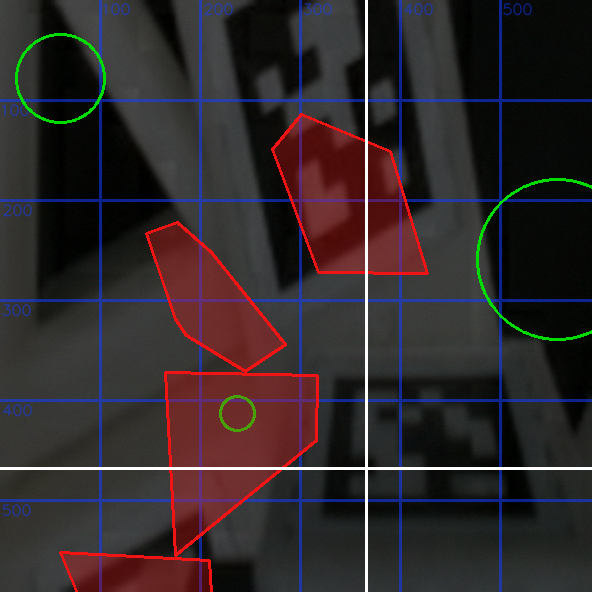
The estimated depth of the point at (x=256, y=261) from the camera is 13.9cm.
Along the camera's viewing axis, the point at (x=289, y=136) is 13.6cm out.
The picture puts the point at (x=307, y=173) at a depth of 13.6cm.
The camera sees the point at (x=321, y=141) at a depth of 13.5cm.
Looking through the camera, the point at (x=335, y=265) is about 13.8cm away.
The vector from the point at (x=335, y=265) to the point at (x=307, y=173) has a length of 1.1cm.
